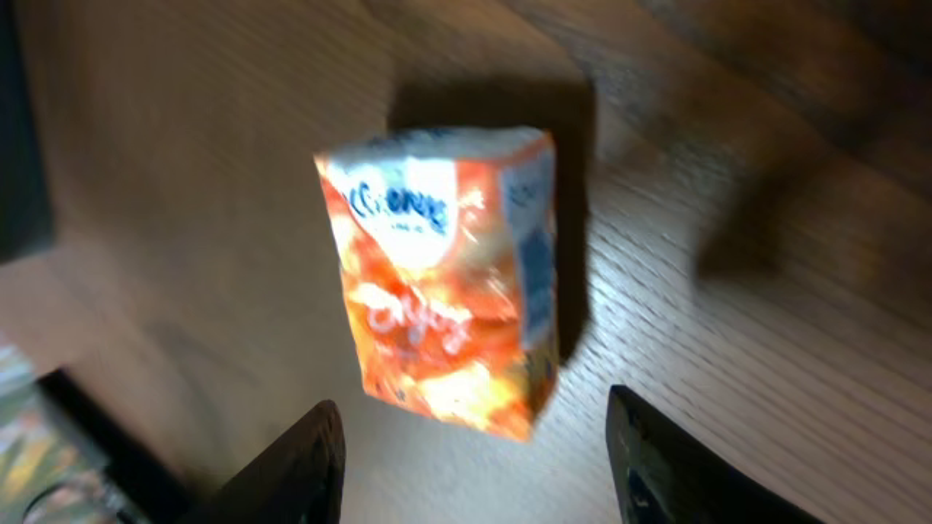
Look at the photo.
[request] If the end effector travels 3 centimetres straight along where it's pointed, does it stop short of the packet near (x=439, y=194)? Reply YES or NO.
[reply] NO
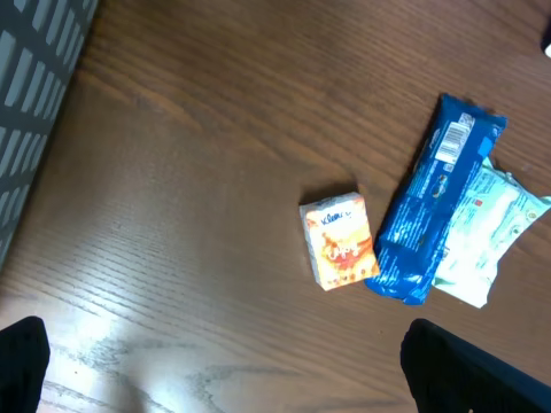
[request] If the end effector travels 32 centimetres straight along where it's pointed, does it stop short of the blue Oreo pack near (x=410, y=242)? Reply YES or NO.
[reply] NO
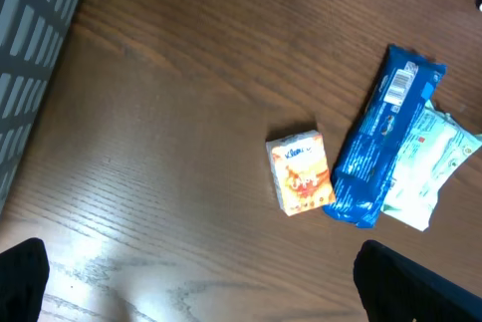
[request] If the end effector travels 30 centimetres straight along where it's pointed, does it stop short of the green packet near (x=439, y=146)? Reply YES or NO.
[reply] NO
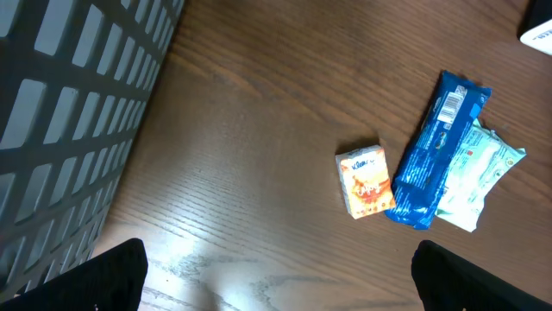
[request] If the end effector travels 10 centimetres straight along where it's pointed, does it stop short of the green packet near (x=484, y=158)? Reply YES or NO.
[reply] YES
